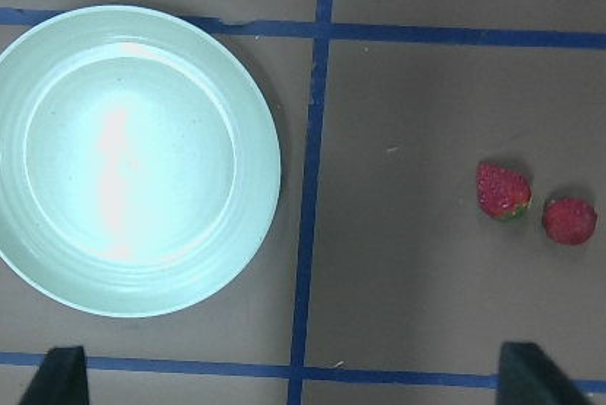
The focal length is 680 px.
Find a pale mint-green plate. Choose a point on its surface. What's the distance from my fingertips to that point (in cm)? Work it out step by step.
Where the fingertips would meet: at (291, 359), depth ≈ 15.9 cm
Pale mint-green plate: at (121, 145), depth ≈ 43.4 cm
Ahead = object depth − fingertip depth = 43.4 − 15.9 = 27.5 cm
Right of the fingertips ≈ -8.8 cm
Down from the fingertips ≈ -6.9 cm
Total distance = √(ahead² + right² + down²) = √(27.5² + (-8.8)² + (-6.9)²) = 29.7 cm
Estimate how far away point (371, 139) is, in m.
0.438
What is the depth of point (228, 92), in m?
0.418
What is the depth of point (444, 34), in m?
0.420
